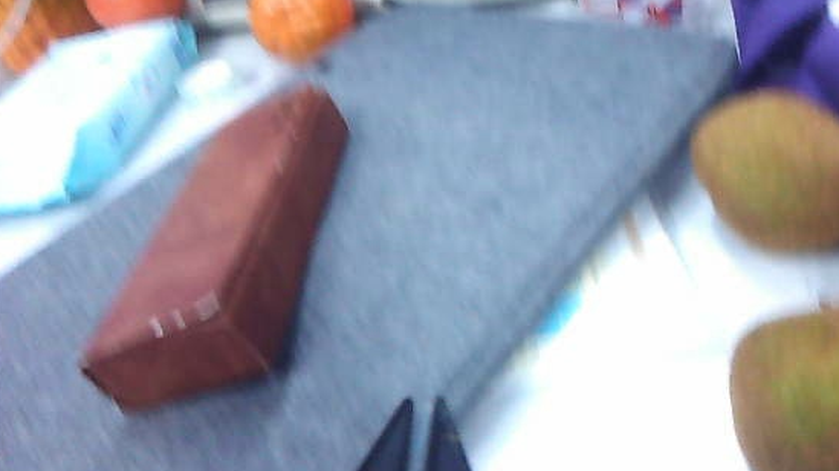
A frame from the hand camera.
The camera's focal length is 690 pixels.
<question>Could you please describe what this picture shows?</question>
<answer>A blurry view of a reddish-brown box lying on a flat grey felt-like item on a white surface, with fuzzy brown kiwi-like objects to the right, a light blue and white packet and orange round objects at the upper left, purple material at the upper right, and dark gripper tips at the bottom.</answer>
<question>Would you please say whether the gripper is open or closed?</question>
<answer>Nearly closed, with a narrow gap.</answer>
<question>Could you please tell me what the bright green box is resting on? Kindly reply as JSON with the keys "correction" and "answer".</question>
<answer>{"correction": "The box is reddish-brown, not bright green.", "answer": "It is resting on a flat grey item that looks like felt."}</answer>
<question>fingers to the grey sleeve at pixel <494, 173> how far
Measure in centimeters. Reply in plain English.</question>
<answer>The grey sleeve at pixel <494, 173> is 21.1 cm away.</answer>
